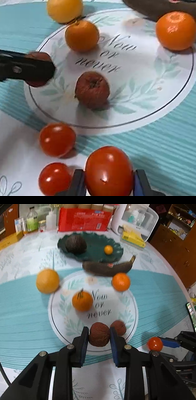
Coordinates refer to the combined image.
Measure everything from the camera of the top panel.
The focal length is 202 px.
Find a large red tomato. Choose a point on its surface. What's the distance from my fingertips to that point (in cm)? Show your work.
Where the fingertips would meet: pixel (110, 177), depth: about 12.9 cm
Large red tomato: pixel (109, 176), depth: about 11.0 cm
Forward = object depth - fingertip depth = 11.0 - 12.9 = -1.9 cm
Right of the fingertips: about -0.1 cm
Down from the fingertips: about -0.6 cm
Total distance = sqrt(forward^2 + right^2 + down^2) = sqrt((-1.9)^2 + (-0.1)^2 + (-0.6)^2) = 2.0 cm
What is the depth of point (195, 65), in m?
0.187
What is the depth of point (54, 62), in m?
0.226
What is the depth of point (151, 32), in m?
0.223
